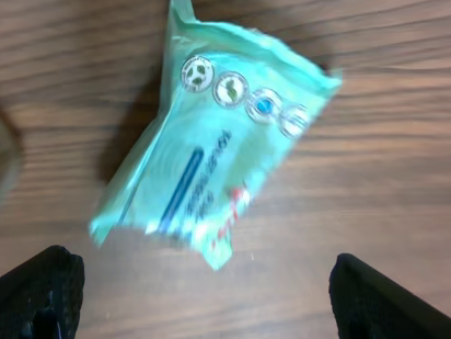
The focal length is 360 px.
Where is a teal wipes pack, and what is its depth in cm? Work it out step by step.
Position in the image: (247, 92)
Edges: (152, 233), (260, 33)
Apparent size = sqrt((260 - 152)^2 + (233 - 33)^2) = 227 px
Real size: about 9.9 cm
Distance = focal length * real size / apparent size = 360 * 9.9 / 227 = 15.7 cm
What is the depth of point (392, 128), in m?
0.182
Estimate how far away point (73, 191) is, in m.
0.195
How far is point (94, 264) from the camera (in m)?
0.224
